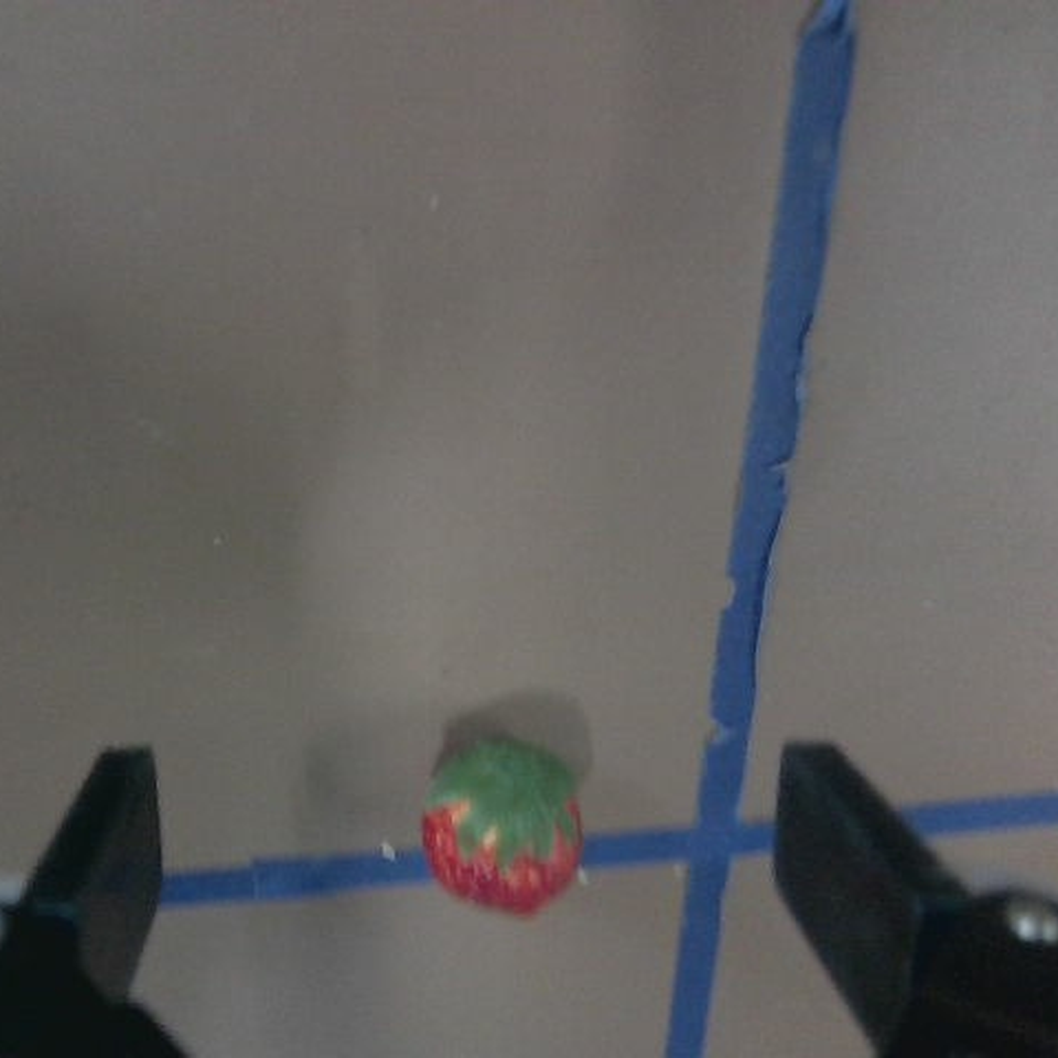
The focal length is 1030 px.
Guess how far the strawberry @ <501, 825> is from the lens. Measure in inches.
7.5 in or so.

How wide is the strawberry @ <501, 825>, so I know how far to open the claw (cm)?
Probably around 3.0 cm.

